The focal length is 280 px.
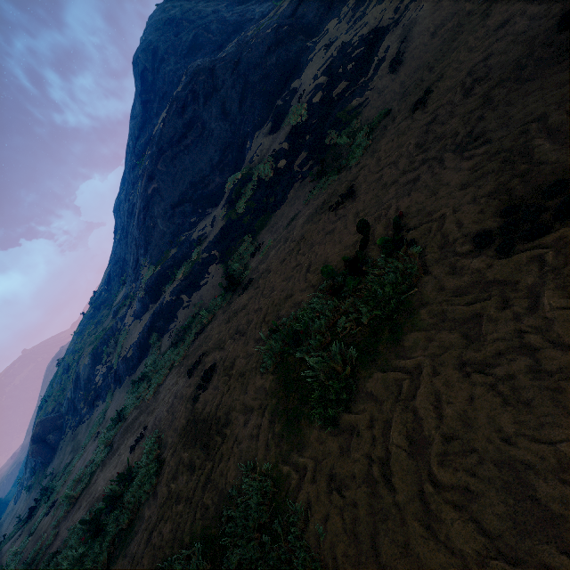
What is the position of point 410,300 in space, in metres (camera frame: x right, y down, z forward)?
(1.28, 0.16, 2.91)

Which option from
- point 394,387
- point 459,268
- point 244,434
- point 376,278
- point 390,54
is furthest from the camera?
point 390,54

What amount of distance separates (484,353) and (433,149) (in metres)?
3.90

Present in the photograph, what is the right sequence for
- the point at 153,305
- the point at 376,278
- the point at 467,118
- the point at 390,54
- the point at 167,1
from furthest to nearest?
the point at 167,1 > the point at 153,305 > the point at 390,54 > the point at 467,118 > the point at 376,278

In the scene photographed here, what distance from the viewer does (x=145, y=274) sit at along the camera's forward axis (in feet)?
64.6

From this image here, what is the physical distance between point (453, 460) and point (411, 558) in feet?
1.94

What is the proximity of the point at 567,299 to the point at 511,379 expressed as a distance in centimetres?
62

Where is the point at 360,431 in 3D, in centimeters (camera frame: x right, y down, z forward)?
(64, 124, 242)

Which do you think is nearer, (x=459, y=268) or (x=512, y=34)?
(x=459, y=268)

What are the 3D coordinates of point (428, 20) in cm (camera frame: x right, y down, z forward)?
(439, -808, 870)

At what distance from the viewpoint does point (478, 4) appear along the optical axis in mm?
6746

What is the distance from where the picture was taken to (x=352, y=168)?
7.97 m

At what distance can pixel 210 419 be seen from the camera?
504cm

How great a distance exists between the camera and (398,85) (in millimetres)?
8719

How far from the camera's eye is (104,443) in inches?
434

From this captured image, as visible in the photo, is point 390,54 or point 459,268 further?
point 390,54

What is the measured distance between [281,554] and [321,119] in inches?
517

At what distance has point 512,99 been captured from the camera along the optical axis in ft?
12.3

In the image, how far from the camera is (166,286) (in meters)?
17.8

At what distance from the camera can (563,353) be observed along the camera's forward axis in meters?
1.66

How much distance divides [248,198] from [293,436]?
12.8 meters

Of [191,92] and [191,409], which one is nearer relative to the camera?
[191,409]

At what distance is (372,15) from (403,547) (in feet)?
53.0
